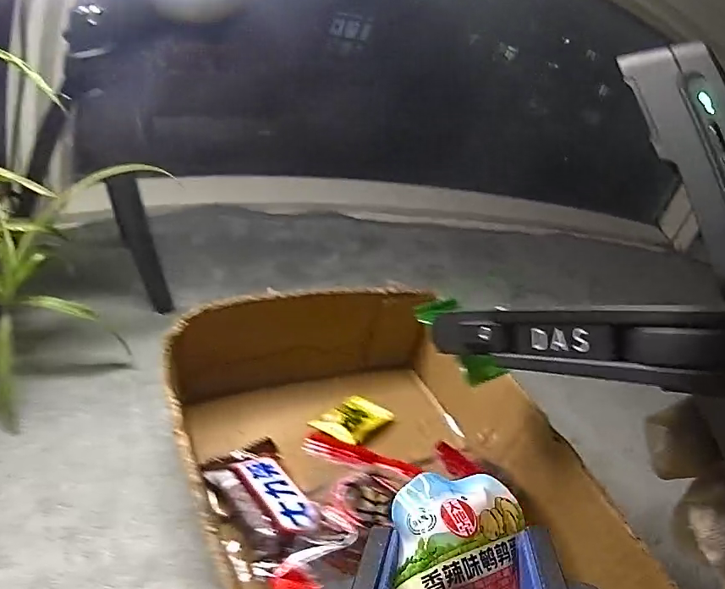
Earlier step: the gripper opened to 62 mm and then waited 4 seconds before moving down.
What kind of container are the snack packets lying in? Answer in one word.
Box
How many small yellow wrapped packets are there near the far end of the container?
There is one small yellow packet.
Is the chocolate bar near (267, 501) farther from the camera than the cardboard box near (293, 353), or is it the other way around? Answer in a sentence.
Comparing the cardboard box near (293, 353) and the chocolate bar near (267, 501), the more distant object is the cardboard box.
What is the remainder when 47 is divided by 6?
The remainder is 5.
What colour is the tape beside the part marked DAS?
Bright green
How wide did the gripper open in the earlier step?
The gripper opened to 62 mm.
